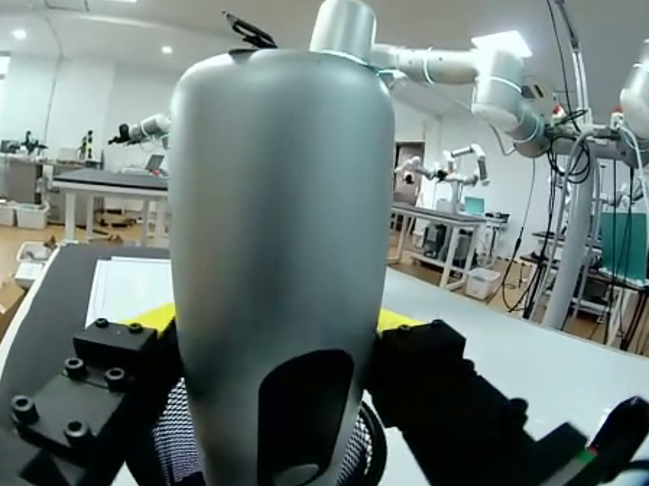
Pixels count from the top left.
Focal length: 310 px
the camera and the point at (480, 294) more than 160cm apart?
yep

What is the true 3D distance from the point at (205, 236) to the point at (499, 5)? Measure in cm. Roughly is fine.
299cm

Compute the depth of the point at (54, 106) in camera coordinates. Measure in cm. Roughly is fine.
291cm

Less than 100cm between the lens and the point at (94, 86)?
nope

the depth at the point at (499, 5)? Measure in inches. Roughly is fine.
67in

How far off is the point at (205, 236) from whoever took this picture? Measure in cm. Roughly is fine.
6cm

